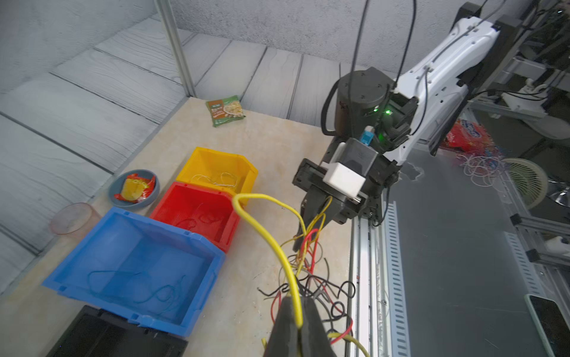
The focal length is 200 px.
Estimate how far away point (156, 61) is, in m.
0.682
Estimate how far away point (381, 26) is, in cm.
60.5
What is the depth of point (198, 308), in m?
0.383
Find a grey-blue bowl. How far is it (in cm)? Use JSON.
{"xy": [145, 174], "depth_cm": 53.6}
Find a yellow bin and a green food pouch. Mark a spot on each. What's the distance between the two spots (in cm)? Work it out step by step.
Yellow bin: pixel (222, 171), depth ≈ 61.3 cm
Green food pouch: pixel (226, 110), depth ≈ 76.1 cm
Difference across the image ≈ 23.3 cm
Depth difference = 76.1 - 61.3 = 14.8 cm
Distance = sqrt(difference across the image^2 + depth difference^2) = sqrt(23.3^2 + 14.8^2) = 27.6 cm
